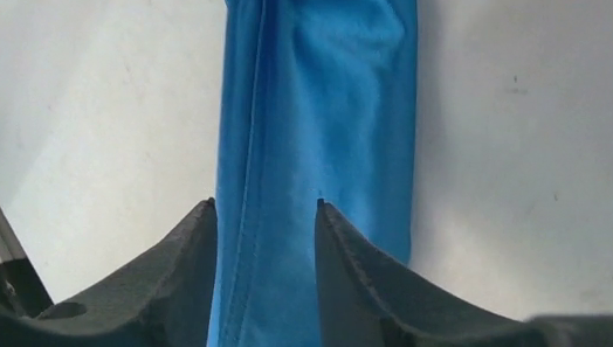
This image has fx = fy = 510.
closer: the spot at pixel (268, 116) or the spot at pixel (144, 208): the spot at pixel (268, 116)
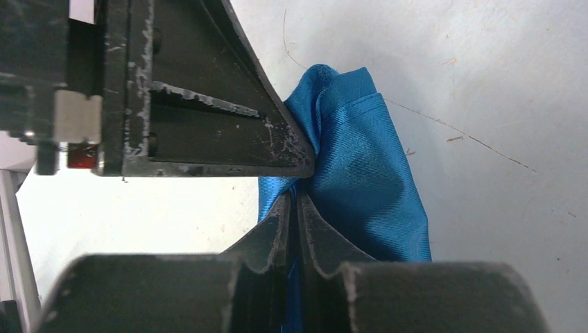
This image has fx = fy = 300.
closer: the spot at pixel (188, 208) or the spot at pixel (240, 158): the spot at pixel (240, 158)
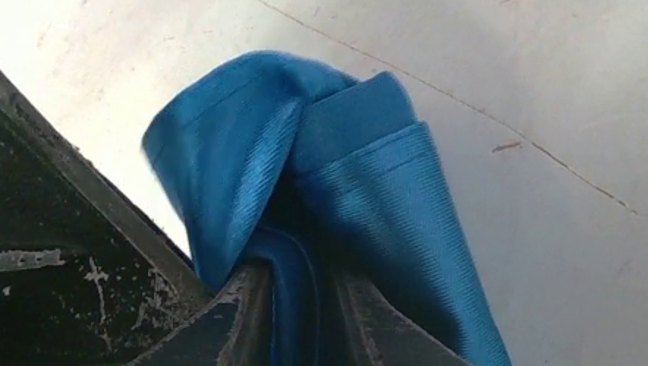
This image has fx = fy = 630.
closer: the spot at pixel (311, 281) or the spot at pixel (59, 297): the spot at pixel (59, 297)
